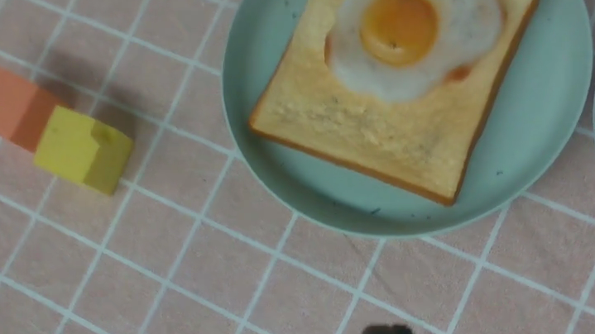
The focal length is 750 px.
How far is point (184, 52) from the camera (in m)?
0.44
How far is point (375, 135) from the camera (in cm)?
38.0
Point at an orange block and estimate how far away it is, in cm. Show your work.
Location: (13, 107)
Edges: (0, 135), (30, 81)
Apparent size = sqrt((30 - 0)^2 + (135 - 81)^2) = 62 px
Actual size: about 3.4 cm
Depth = focal length * actual size / apparent size = 750 * 3.4 / 62 = 41.1 cm
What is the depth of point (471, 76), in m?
0.37
